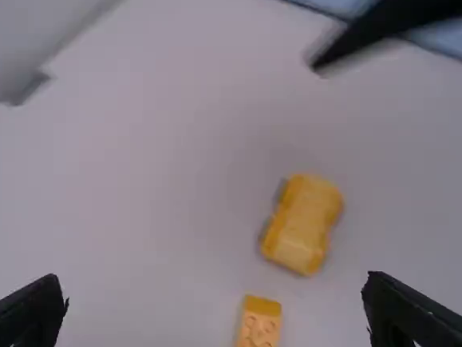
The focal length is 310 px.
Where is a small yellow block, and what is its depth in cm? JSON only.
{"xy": [260, 321], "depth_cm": 26.1}
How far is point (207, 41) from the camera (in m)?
0.46
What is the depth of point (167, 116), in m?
0.39
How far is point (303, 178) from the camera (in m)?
0.31
